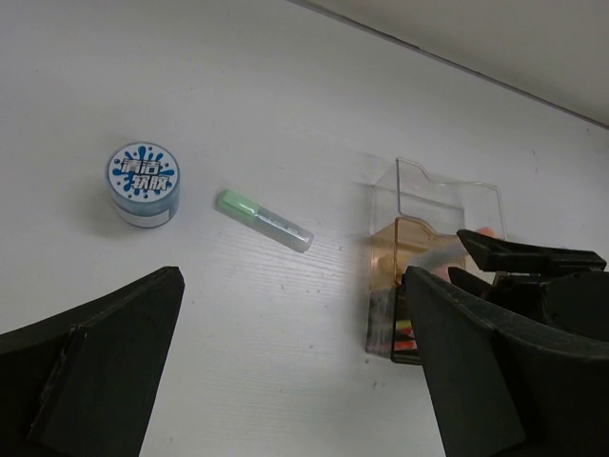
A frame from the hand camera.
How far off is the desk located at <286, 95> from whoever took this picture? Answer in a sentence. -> Its depth is about 0.495 m.
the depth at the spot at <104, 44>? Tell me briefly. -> 0.429 m, roughly.
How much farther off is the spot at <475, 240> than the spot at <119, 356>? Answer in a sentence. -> I'd say 0.264 m.
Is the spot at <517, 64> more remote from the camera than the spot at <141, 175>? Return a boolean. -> true
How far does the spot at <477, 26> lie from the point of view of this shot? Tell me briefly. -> Maybe 0.583 m.
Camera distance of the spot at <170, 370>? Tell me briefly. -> 0.360 m, roughly.
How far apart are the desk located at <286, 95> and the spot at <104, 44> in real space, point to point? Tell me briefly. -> About 0.223 m apart.
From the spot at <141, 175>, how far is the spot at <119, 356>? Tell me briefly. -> ~0.265 m
